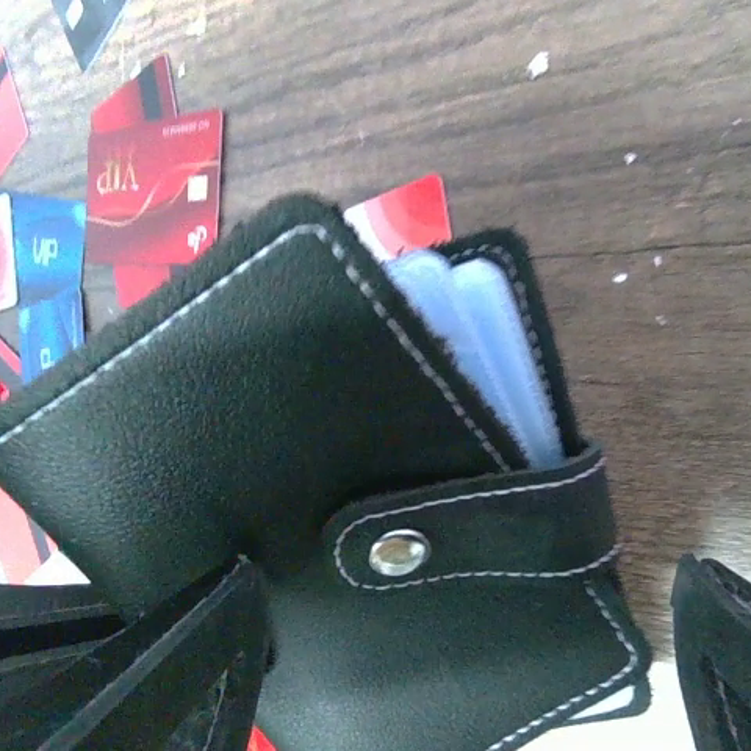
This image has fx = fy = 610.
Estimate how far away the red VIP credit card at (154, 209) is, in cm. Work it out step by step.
Actual span ≈ 5.3 cm
Endpoints: (154, 122), (154, 263)
Apparent span = 263 - 122 = 141 px
Distance from the camera = focal length · actual span / apparent span = 610 · 5.3 / 141 = 22.9 cm
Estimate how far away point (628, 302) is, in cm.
14.1
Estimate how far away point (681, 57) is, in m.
0.133
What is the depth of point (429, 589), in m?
0.099
